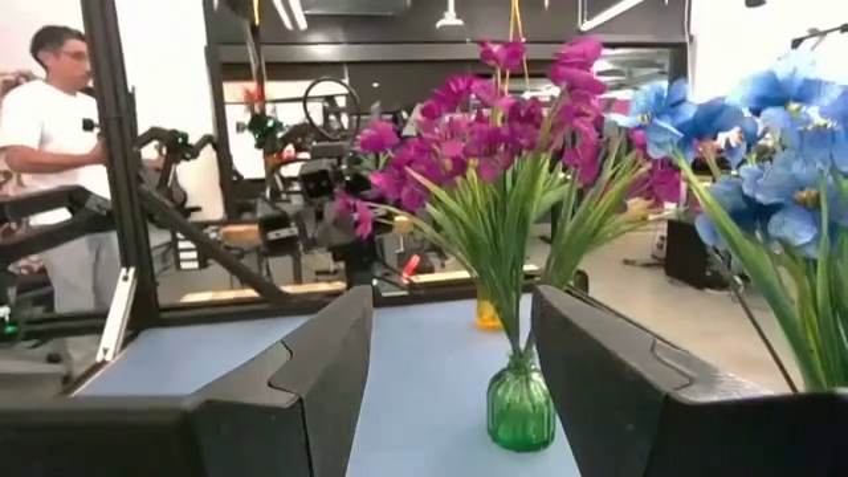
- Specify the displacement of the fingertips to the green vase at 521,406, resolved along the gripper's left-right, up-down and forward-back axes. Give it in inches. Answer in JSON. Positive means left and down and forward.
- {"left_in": -3, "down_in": 9, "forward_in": 8}
